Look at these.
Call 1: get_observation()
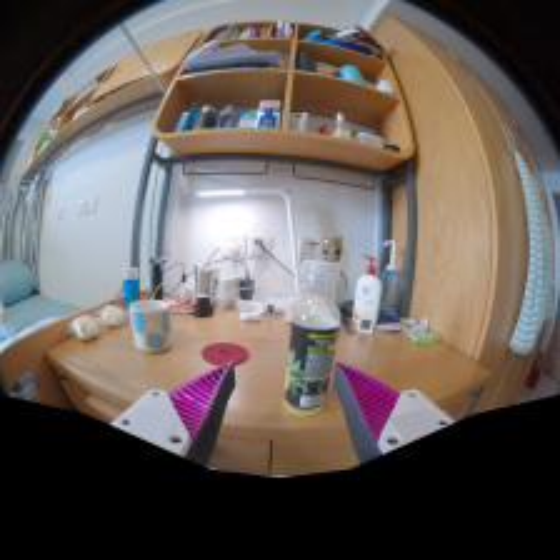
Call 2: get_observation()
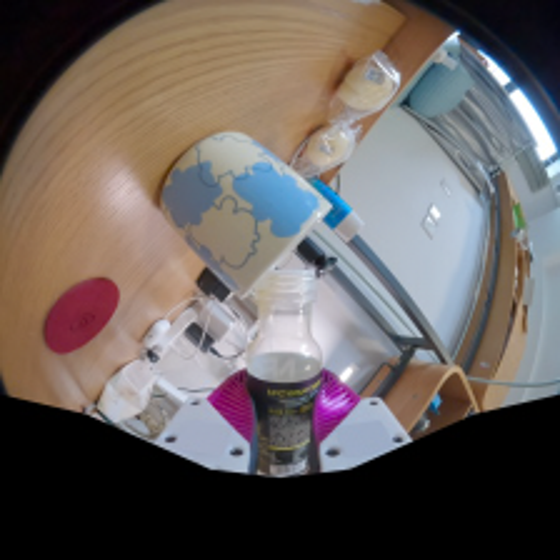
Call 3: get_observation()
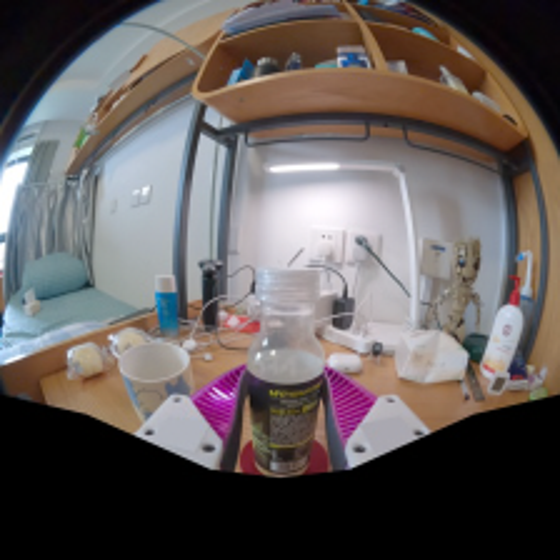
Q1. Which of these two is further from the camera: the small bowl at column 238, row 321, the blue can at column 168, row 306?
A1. the small bowl

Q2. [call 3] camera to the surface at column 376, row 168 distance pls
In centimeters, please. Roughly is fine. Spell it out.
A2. forty-two centimetres

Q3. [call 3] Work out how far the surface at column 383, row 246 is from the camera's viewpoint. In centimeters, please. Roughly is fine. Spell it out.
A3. fifty centimetres

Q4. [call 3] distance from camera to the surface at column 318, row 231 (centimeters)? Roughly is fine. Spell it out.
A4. fifty-four centimetres

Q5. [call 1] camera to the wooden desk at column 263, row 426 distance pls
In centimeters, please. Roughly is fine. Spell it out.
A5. twenty-one centimetres

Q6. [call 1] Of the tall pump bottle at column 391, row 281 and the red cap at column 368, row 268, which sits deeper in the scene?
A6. the tall pump bottle

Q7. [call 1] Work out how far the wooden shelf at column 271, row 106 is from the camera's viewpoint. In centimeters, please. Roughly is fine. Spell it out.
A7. fifty centimetres

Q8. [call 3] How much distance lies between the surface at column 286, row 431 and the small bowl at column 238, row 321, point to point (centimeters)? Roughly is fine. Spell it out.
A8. forty-two centimetres

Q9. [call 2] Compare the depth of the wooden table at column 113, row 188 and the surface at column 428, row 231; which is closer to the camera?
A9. the wooden table at column 113, row 188

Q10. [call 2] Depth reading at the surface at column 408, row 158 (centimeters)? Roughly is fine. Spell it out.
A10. seventy-nine centimetres

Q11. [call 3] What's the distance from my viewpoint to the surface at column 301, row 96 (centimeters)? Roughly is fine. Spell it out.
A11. thirty-two centimetres

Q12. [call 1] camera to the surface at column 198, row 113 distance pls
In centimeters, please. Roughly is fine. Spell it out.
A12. fifty-one centimetres

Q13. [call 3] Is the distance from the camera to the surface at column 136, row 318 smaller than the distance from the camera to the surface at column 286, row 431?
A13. nope

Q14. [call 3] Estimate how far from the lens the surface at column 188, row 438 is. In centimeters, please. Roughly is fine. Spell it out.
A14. six centimetres

